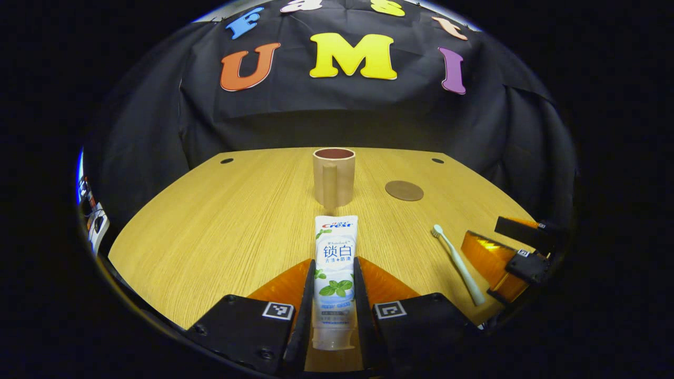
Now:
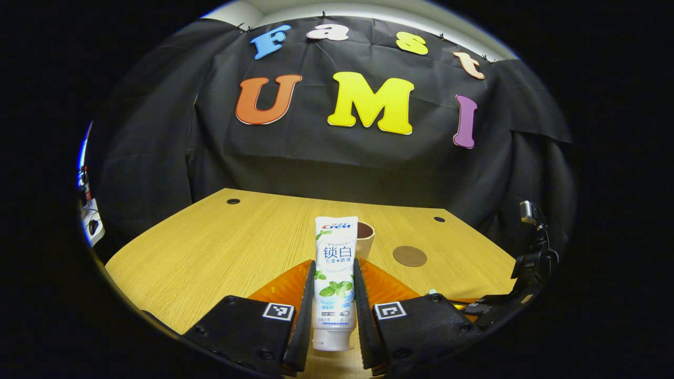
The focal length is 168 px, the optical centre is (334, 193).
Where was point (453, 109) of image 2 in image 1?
[438, 59]
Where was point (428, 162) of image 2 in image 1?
[419, 105]
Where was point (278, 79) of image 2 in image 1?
[257, 49]
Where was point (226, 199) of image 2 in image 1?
[220, 160]
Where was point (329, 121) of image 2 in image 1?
[312, 74]
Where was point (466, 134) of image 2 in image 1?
[456, 81]
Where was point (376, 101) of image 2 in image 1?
[356, 54]
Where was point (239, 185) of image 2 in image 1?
[231, 146]
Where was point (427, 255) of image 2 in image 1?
[424, 190]
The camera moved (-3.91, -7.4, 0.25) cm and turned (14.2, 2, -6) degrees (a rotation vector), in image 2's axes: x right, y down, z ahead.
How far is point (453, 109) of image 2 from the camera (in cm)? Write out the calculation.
Same point in image 1: (438, 59)
Lens distortion: too large to triangulate
Depth by eye ≈ 51.8 cm
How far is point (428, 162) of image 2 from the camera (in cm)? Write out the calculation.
Same point in image 1: (419, 105)
Lens distortion: too large to triangulate
Depth by eye ≈ 61.3 cm
